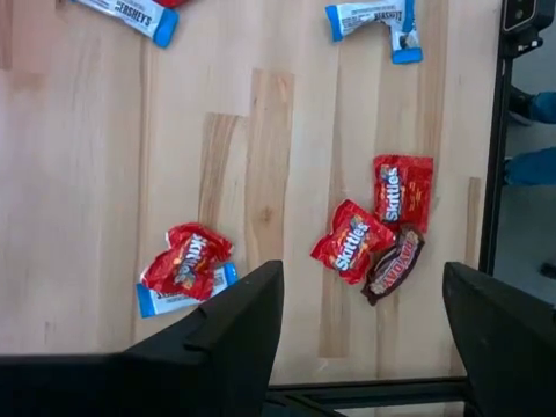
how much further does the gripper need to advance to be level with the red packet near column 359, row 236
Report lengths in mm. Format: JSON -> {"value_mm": 254}
